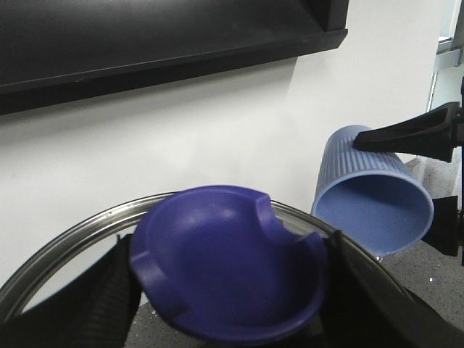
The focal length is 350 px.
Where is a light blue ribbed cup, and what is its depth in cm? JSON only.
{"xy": [370, 197], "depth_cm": 32.7}
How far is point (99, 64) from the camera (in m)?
0.295
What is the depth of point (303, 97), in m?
0.537
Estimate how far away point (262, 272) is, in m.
0.101
